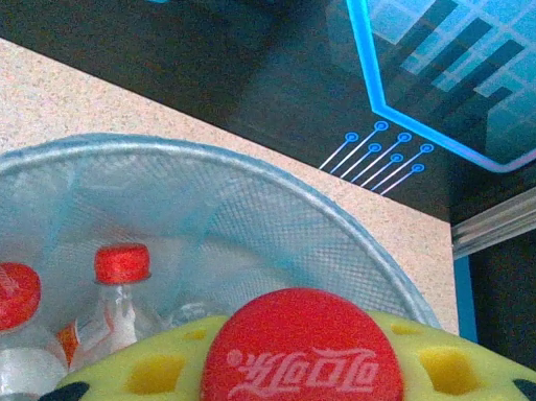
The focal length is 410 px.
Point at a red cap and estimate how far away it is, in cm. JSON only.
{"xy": [1, 293], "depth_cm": 18.6}
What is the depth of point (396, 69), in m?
0.441
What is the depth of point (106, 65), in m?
0.488
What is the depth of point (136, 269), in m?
0.238
